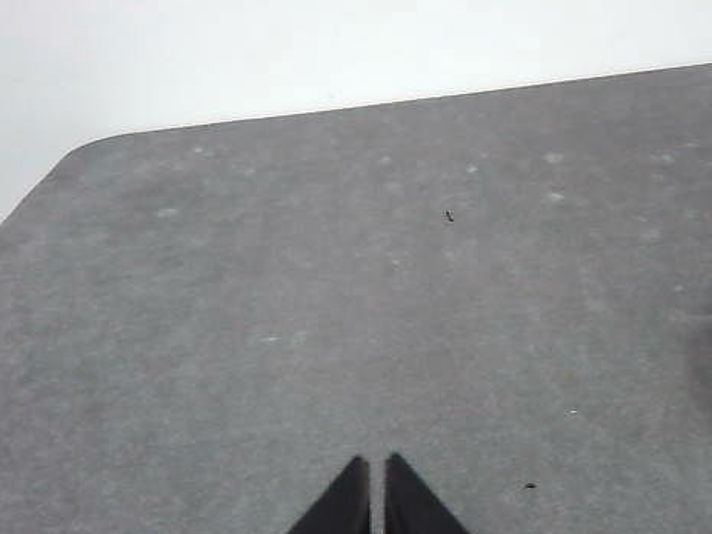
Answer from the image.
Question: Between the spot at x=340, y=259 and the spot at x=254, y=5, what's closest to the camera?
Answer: spot at x=340, y=259

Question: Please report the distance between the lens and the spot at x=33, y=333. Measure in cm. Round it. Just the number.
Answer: 41

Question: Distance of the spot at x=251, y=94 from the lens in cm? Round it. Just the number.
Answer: 70

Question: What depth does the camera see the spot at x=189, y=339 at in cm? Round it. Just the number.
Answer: 39

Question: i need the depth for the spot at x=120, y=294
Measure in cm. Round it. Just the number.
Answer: 44

